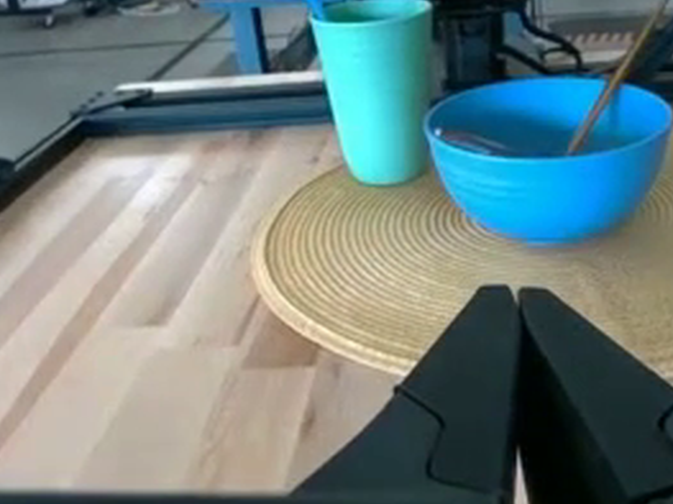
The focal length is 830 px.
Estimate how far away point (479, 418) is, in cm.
6.9
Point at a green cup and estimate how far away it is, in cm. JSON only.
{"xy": [374, 31], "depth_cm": 55.5}
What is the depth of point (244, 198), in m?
0.617
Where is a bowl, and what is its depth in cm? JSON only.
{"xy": [543, 195], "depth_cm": 46.9}
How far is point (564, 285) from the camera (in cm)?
46.1
